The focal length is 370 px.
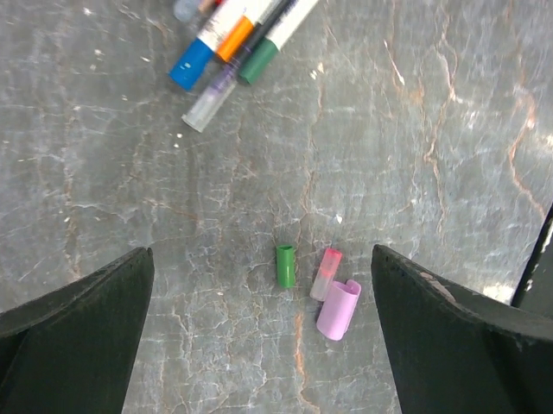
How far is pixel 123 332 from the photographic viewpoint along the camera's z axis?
0.116 m

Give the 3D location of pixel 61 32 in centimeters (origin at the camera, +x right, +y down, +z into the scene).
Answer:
(-14.4, -11.8, 24.5)

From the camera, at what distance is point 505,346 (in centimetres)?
6.7

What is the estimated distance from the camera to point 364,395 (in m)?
0.311

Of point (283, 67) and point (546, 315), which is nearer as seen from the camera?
point (283, 67)

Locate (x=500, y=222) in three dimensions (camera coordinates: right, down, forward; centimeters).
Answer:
(17.6, 1.3, 29.7)

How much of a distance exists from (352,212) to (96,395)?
0.220 meters

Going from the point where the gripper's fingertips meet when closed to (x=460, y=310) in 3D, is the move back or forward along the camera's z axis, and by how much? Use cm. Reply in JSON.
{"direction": "back", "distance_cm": 6.3}

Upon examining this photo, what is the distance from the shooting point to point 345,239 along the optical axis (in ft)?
0.942

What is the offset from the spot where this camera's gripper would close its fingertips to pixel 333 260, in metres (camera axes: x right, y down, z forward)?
(0.049, 0.022, 0.133)

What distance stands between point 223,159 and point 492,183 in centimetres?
20.7

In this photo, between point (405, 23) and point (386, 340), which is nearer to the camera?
point (386, 340)

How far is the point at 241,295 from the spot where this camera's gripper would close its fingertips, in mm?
148

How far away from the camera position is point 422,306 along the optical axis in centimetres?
10.1

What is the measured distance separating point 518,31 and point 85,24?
305 millimetres

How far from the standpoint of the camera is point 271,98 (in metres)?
0.265

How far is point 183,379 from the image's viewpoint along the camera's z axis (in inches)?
11.57

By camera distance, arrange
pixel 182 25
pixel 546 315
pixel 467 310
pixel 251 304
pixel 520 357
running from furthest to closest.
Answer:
1. pixel 546 315
2. pixel 251 304
3. pixel 182 25
4. pixel 467 310
5. pixel 520 357

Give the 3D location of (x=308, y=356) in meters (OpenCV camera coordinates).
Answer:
(0.025, 0.121, 0.300)

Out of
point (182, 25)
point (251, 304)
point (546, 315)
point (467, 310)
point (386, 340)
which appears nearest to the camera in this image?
point (467, 310)

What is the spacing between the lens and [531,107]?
0.930 ft

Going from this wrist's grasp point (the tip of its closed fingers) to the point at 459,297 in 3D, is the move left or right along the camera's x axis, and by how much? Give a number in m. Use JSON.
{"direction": "right", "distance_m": 0.052}

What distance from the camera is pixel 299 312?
0.293 metres

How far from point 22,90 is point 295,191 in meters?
0.202

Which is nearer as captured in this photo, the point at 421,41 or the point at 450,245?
the point at 421,41

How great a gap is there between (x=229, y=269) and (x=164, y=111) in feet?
0.408

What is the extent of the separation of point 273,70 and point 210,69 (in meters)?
0.044
